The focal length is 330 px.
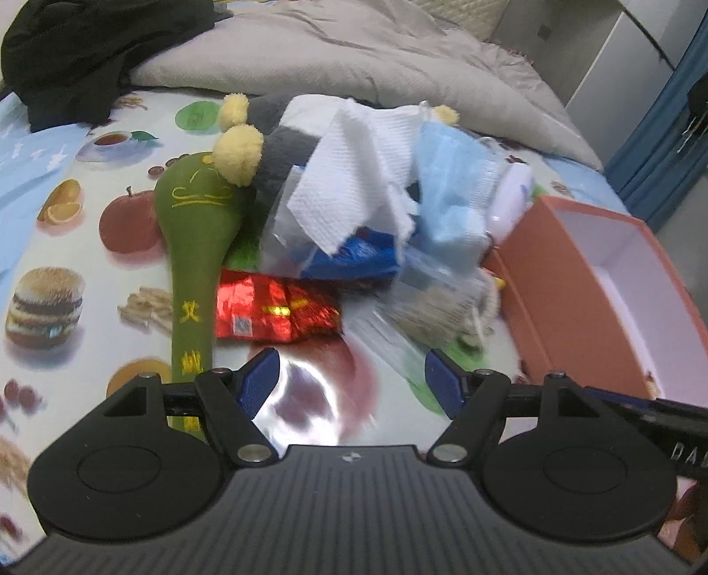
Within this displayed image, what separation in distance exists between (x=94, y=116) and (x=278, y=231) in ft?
1.294

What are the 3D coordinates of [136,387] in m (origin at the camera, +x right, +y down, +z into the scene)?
(-0.064, 0.032, 0.079)

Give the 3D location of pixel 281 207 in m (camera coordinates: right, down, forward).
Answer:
(-0.055, -0.054, 0.244)

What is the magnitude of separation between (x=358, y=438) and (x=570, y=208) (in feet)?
1.053

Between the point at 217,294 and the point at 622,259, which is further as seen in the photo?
the point at 622,259

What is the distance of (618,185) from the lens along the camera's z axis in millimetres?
1758

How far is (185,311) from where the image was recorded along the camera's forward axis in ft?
0.694

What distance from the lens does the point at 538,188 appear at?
540 millimetres

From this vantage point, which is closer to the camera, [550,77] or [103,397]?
[103,397]

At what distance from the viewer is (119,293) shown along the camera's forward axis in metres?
0.234

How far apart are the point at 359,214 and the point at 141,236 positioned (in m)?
0.211

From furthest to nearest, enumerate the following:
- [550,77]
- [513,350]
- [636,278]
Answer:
[550,77] > [636,278] > [513,350]

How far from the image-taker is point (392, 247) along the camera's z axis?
0.921ft

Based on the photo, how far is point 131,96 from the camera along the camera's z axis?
39.0cm

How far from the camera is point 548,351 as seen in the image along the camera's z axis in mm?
275

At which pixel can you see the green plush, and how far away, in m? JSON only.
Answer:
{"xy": [199, 248], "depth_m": 0.240}

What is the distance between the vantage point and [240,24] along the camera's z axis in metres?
0.565

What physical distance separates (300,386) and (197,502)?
202 millimetres
